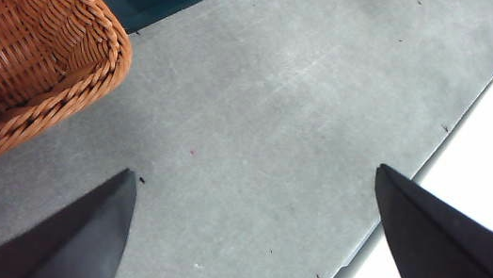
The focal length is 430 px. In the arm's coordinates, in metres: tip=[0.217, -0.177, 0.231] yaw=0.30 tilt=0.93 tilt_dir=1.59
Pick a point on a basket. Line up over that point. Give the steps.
Basket: at (55, 47)
Where the gripper would land: (154, 262)
Offset right in the picture ≈ -0.091 m
Offset up in the picture ≈ 0.138 m
Picture right, in the arm's axes = (cos(yaw), sin(yaw)) = (cos(0.30), sin(0.30)) = (0.955, 0.296)
Picture up, in the arm's axes = (-sin(yaw), cos(yaw)) = (-0.296, 0.955)
Move = offset right * picture right + offset up * picture up = -0.091 * (0.955, 0.296) + 0.138 * (-0.296, 0.955) = (-0.128, 0.105) m
Goal = tip + move = (0.217, -0.177) + (-0.128, 0.105) = (0.089, -0.072) m
Length of the move = sqrt((-0.128)^2 + 0.105^2) = 0.166 m
Lined up to begin with (within 0.02 m)? 0.166 >= 0.02, so no
